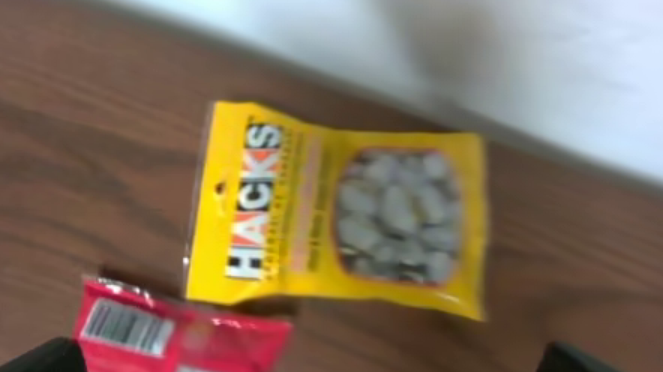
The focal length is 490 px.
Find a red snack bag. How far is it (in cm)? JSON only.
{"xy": [180, 357], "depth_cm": 24.2}
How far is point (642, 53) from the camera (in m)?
0.245
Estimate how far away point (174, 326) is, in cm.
25.4
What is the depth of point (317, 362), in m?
0.270
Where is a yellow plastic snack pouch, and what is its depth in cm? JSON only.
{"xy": [341, 210], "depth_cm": 26.9}
